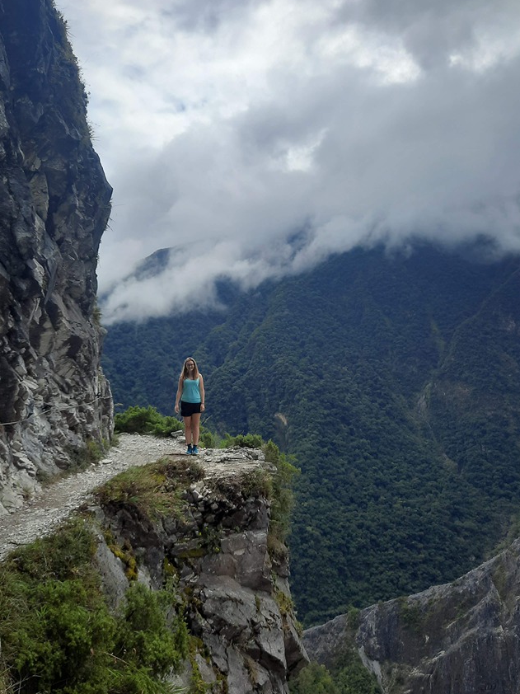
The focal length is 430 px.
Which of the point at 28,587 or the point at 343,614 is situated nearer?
the point at 28,587

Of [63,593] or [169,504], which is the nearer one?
[63,593]

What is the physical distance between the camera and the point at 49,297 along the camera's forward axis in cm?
1619

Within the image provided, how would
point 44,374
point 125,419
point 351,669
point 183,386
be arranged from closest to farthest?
point 183,386 → point 44,374 → point 125,419 → point 351,669

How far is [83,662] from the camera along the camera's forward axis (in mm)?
4175

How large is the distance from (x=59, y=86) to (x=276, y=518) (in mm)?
17537

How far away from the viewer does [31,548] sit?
5446mm

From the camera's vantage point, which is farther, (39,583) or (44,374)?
(44,374)

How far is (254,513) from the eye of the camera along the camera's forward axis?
364 inches

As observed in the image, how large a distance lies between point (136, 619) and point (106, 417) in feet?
56.4

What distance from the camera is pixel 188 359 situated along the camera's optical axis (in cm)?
1056

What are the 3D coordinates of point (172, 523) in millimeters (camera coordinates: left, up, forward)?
(1663, -3348, 8013)

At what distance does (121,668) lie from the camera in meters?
4.53

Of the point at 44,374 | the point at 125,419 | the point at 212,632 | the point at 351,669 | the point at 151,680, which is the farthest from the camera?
the point at 351,669

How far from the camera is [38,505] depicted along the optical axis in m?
8.80

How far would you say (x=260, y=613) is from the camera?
857 centimetres

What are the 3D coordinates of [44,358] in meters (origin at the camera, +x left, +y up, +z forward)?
(7.84, -0.45, 15.30)

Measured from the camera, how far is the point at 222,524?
8783 millimetres

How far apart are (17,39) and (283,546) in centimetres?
1751

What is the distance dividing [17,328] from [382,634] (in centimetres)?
7535

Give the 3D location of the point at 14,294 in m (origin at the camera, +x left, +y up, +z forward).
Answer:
(7.41, 1.56, 12.65)

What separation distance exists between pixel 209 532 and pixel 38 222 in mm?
12251

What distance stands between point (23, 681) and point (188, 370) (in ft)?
24.1
